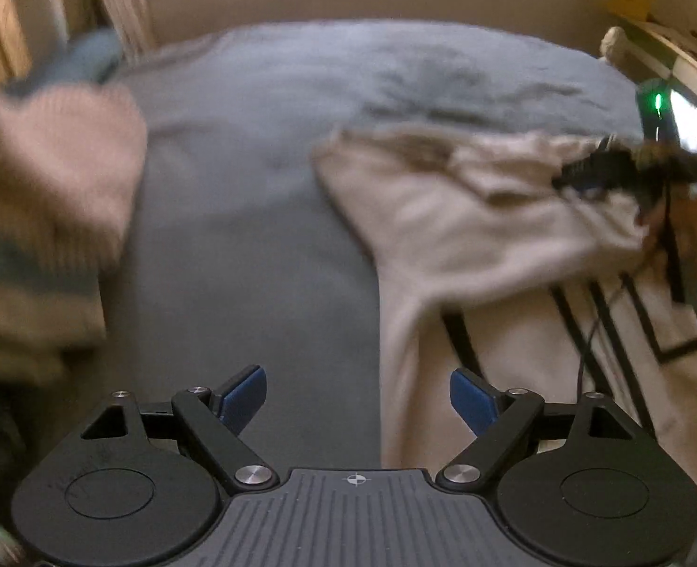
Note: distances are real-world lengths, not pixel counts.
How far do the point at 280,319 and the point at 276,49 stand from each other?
24.56 inches

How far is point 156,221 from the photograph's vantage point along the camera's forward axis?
33.4cm

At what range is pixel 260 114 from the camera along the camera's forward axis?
1.432 ft

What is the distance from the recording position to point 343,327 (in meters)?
0.258

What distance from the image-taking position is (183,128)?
439mm

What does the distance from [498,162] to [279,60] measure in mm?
475

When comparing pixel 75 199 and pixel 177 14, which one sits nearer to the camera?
pixel 75 199

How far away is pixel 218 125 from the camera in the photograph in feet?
1.419

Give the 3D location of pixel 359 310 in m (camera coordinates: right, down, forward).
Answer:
(0.008, 0.020, 0.265)

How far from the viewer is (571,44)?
1162 millimetres

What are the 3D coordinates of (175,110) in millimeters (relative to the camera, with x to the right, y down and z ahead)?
(-287, -286, 482)

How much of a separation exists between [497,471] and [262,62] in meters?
0.708

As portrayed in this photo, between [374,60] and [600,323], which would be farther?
[374,60]

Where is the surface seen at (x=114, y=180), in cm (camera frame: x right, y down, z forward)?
(-25.1, -11.0, 30.5)

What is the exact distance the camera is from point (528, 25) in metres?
1.150

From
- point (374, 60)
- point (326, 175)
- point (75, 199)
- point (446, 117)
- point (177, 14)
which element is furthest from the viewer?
point (177, 14)

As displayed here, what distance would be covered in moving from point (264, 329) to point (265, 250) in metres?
0.076

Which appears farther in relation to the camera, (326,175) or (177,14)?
(177,14)

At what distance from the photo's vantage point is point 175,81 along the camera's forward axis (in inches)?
22.40

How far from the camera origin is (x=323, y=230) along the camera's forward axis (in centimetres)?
30.8

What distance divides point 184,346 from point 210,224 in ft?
0.418

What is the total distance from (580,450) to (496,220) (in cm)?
28.4

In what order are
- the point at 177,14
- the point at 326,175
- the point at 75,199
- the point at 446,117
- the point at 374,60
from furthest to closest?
the point at 177,14, the point at 374,60, the point at 446,117, the point at 326,175, the point at 75,199
